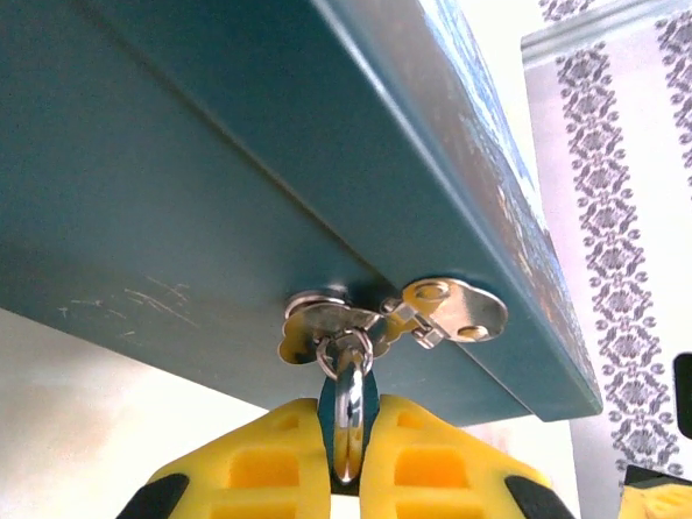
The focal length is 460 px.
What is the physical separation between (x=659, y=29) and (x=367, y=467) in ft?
2.68

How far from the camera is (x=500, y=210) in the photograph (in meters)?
0.07

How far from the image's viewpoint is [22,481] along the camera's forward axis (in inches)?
3.71

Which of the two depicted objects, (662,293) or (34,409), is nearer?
(34,409)

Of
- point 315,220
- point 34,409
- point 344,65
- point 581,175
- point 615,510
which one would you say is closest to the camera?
point 344,65

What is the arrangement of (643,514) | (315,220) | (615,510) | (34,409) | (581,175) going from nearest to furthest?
1. (315,220)
2. (34,409)
3. (643,514)
4. (615,510)
5. (581,175)

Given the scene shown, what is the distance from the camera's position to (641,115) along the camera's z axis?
645mm

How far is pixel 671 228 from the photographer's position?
602 mm

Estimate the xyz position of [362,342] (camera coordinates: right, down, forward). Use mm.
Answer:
(3, 14, 78)

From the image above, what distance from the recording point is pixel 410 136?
0.153 ft

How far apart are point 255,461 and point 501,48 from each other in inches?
24.35

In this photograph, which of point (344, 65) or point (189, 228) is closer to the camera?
point (344, 65)

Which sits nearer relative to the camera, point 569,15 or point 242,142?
point 242,142

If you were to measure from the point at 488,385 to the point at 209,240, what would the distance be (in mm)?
90

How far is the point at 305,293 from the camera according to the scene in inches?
2.92

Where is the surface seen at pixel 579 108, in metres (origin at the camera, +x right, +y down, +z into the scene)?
(0.355, -0.229, 0.694)

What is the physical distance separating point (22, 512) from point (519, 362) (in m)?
0.11

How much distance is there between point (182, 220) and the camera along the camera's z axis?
0.197 ft

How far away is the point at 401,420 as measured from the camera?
0.266 ft

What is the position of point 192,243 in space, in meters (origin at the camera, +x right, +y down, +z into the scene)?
(-0.022, -0.002, 0.065)

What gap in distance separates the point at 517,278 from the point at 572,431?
66.4 centimetres

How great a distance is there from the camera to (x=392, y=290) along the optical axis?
0.246ft

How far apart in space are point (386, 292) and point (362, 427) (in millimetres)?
21
